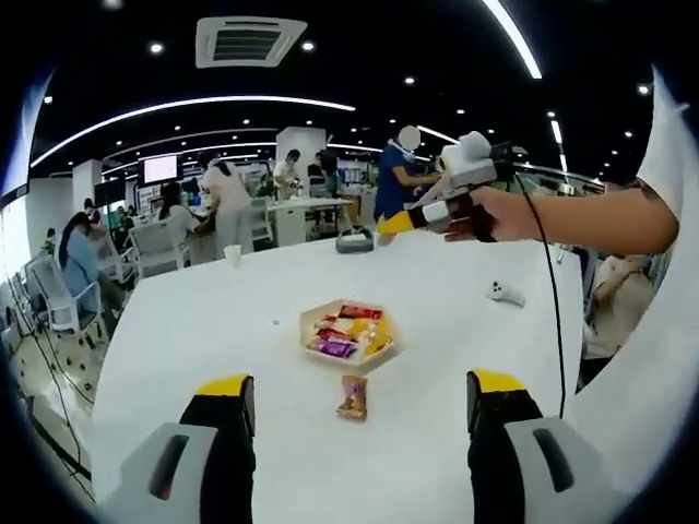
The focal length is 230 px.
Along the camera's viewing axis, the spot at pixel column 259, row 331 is 46.8 centimeters out.
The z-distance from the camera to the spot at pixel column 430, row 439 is 24.1 centimeters.
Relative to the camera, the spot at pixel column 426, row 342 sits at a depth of 44.4 centimeters.
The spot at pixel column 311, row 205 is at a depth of 288.0 centimeters.
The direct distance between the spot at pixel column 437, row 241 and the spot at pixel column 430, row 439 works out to 108.0 centimeters.
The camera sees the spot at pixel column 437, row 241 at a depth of 119.5 centimeters.
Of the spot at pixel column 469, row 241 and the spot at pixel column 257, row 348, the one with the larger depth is the spot at pixel column 469, row 241.
